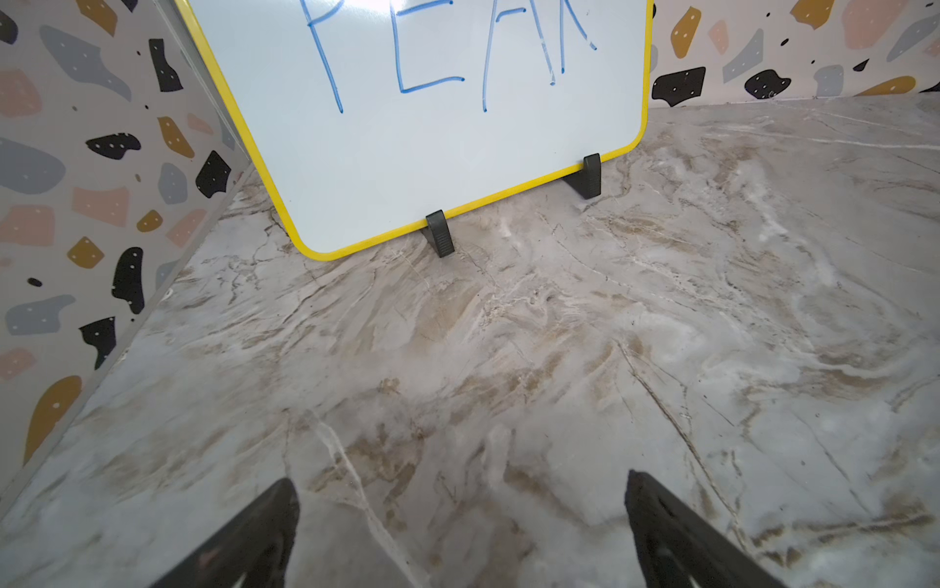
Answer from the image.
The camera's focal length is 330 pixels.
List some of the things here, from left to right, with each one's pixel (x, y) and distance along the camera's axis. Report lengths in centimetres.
1. whiteboard with yellow frame: [360, 121]; 21.1 cm
2. black plastic stand: [437, 232]; 24.2 cm
3. black plastic stand: [587, 182]; 27.3 cm

